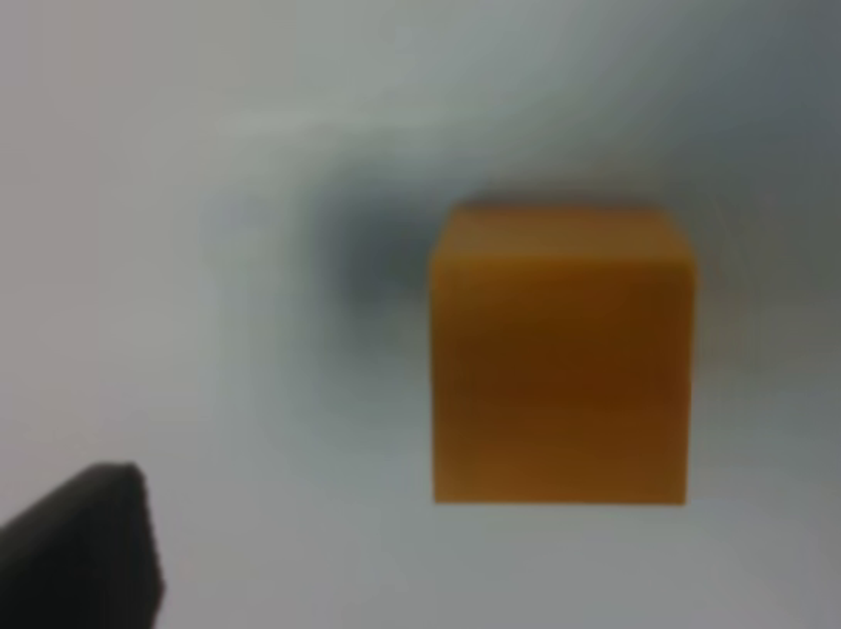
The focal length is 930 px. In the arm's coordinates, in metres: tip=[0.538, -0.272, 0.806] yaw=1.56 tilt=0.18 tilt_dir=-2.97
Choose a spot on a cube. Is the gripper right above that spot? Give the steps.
Cube: at (560, 350)
Spot straight below the gripper: (525, 441)
Gap right in the picture ≈ 0.005 m
Gap up in the picture ≈ 0.014 m
Picture right, in the arm's axes = (cos(yaw), sin(yaw)) = (cos(1.56), sin(1.56)) = (0.011, 1.000)
Picture up, in the arm's axes = (-sin(yaw), cos(yaw)) = (-1.000, 0.011)
Move = gap right × picture right + gap up × picture up = 0.005 × (0.011, 1.000) + 0.014 × (-1.000, 0.011) = (-0.014, 0.005) m
New position = tip + move = (0.538, -0.272) + (-0.014, 0.005) = (0.524, -0.267) m
Length of the move = √((-0.014)² + 0.005²) = 0.015 m
Lined up (within 0.02 m)? 0.015 < 0.02, so yes
